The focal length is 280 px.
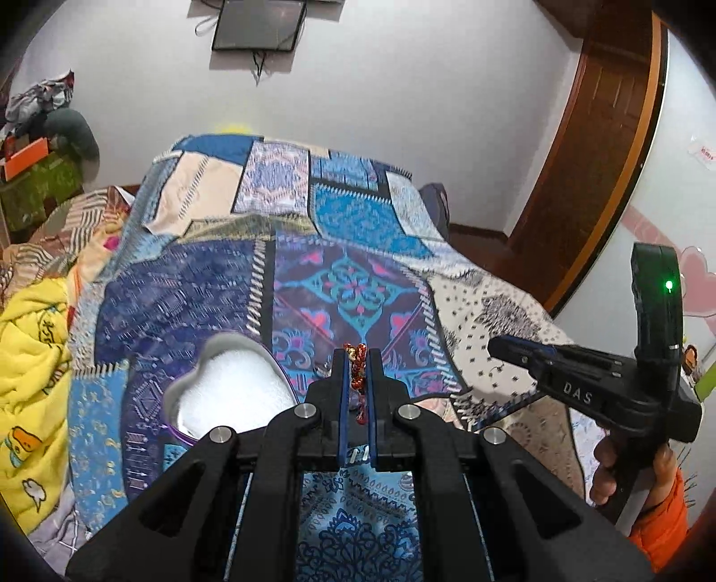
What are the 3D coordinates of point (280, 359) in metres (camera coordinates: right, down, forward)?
(-0.071, 0.064, 0.236)

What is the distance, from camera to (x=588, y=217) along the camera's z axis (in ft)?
4.185

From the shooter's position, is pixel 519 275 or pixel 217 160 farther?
pixel 519 275

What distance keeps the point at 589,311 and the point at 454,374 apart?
1070 millimetres

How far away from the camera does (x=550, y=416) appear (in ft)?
0.682

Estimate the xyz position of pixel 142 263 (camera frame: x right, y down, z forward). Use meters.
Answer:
(-0.262, -0.030, 0.254)

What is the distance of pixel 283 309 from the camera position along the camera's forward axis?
0.887 feet

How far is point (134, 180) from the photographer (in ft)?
3.461

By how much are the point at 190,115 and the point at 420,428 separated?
1.532 meters

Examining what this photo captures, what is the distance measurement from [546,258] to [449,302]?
1.811 meters

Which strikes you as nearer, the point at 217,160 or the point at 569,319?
the point at 217,160

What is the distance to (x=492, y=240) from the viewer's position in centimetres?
207.1

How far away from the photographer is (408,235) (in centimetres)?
63.6

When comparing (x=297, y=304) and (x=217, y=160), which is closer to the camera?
(x=297, y=304)

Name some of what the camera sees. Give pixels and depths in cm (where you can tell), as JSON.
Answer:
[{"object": "heart-shaped tin box", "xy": [228, 394], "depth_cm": 17.1}, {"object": "patchwork bedspread", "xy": [349, 286], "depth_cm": 30.9}, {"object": "yellow blanket", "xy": [31, 366]}, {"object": "red-and-gold braided bracelet", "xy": [358, 371]}, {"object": "dark screen", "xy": [257, 22]}]

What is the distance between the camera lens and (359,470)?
172mm

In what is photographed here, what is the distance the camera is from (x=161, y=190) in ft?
1.386

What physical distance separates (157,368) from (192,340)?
4.4cm
